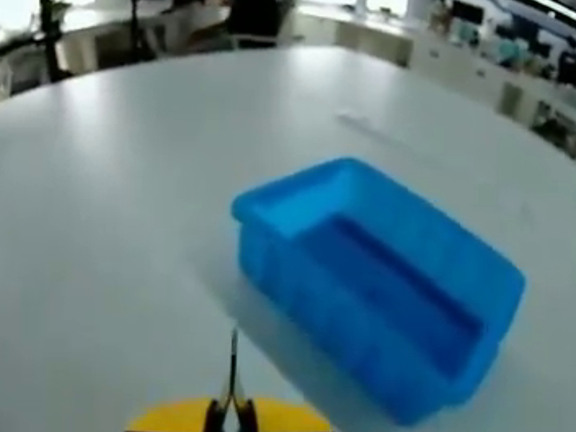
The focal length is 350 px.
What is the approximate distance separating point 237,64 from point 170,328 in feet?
2.148

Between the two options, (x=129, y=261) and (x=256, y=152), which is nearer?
(x=129, y=261)

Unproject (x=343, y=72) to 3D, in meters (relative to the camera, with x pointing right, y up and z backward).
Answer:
(0.140, 0.336, -0.760)

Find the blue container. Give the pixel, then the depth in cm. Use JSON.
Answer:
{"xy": [389, 276], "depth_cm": 25.1}

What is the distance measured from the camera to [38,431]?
0.383 ft

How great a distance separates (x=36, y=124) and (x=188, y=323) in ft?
1.339

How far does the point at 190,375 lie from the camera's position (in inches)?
6.57

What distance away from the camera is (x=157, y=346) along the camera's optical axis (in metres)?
0.177

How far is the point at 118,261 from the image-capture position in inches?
8.75

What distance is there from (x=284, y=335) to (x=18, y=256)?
20.8cm

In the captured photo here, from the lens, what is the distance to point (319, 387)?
0.175 m

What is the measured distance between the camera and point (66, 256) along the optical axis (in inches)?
8.46

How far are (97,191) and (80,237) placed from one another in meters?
0.065

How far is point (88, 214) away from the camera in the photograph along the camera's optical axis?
25.6 centimetres

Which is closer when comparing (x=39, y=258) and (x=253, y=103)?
(x=39, y=258)

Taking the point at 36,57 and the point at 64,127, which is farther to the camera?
the point at 36,57

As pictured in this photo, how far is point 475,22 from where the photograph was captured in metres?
3.717

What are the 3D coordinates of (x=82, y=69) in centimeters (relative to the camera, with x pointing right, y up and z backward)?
(-154.6, 117.7, -216.1)
